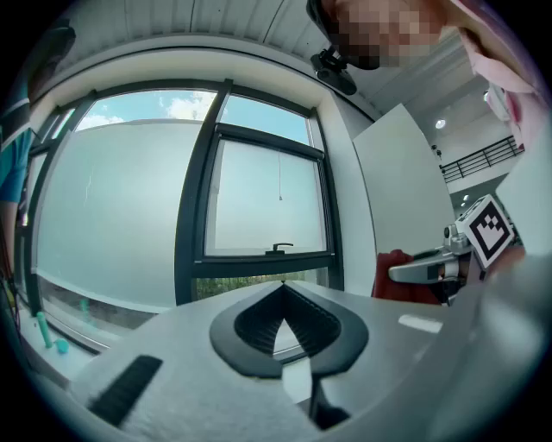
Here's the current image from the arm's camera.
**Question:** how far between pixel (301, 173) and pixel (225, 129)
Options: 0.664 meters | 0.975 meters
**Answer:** 0.664 meters

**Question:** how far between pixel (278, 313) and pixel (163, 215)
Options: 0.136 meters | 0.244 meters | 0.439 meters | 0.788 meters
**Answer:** 0.788 meters

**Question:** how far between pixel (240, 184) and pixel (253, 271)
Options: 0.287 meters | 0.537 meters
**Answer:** 0.537 meters

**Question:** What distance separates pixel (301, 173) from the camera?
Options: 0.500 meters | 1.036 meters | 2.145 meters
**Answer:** 1.036 meters

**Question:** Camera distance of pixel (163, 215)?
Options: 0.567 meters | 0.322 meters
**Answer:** 0.567 meters

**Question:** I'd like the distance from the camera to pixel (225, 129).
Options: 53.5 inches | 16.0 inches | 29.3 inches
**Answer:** 29.3 inches

